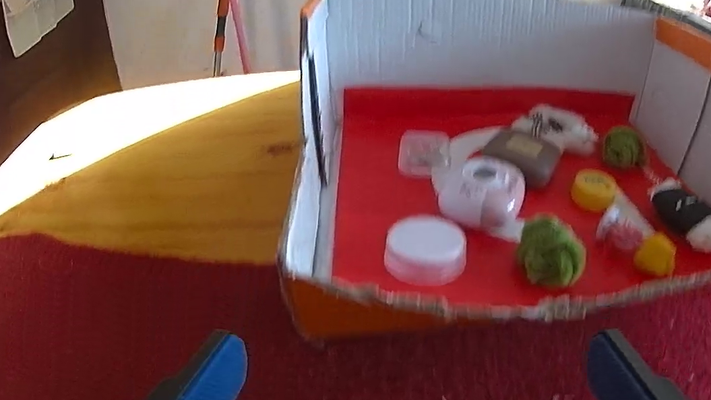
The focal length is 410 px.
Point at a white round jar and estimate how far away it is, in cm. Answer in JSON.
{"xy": [424, 249], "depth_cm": 19.2}
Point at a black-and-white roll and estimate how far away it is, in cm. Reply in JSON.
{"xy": [695, 216], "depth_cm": 20.4}
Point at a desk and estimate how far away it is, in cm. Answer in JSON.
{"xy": [144, 164], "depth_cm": 28.6}
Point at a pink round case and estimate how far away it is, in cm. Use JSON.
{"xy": [482, 193], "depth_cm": 21.4}
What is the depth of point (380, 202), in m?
0.244
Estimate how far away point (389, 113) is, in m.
0.317
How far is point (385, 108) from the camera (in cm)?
31.5
